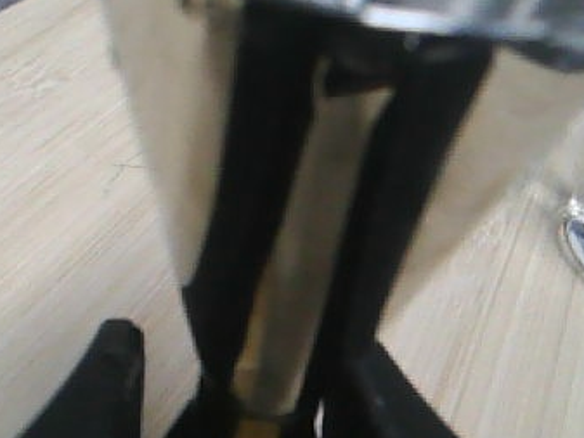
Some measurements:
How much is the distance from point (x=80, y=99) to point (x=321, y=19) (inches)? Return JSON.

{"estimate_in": 7.3}

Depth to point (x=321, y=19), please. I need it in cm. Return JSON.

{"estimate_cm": 6.2}

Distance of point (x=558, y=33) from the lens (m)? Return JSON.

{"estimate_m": 0.078}

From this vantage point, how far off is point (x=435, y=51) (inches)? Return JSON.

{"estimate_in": 2.6}

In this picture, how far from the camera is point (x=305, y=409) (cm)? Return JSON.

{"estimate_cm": 10.5}

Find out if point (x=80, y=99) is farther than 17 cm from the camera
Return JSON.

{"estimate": true}

